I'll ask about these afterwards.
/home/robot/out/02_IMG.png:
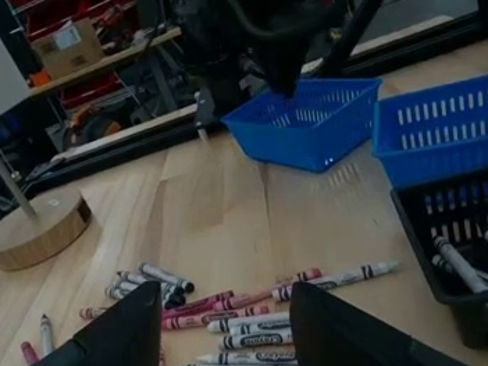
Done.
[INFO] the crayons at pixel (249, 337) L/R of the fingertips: Right
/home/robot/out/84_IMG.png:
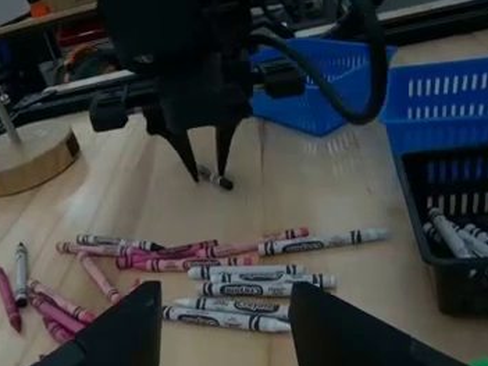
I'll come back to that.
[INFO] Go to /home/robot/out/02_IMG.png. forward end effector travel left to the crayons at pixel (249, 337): 16.6 centimeters
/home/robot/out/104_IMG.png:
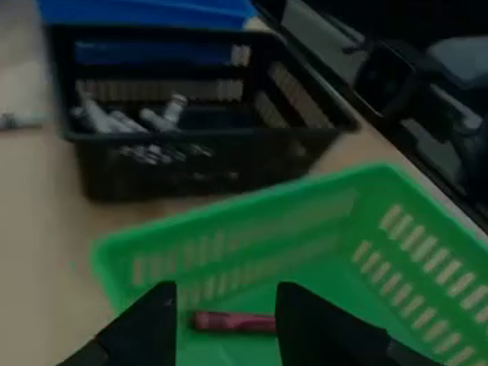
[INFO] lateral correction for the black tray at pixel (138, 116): 4.4 centimeters left
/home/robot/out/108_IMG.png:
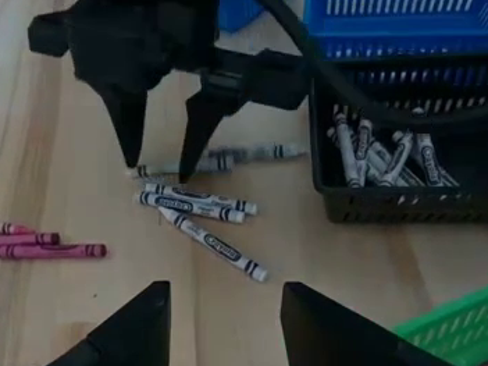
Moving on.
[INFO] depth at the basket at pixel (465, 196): 24.5 centimeters
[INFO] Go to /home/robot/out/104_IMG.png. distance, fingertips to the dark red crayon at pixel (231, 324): 8.8 centimeters
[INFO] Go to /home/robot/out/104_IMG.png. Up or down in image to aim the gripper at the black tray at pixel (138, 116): Up
